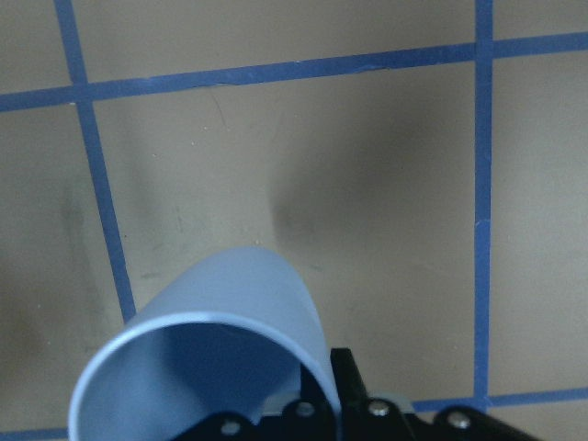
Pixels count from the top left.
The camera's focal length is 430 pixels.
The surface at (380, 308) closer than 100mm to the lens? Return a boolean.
false
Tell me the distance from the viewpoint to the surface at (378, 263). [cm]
27.6
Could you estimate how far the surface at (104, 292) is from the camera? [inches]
11.2
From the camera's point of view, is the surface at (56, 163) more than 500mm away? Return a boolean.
false
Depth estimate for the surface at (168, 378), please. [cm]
17.8
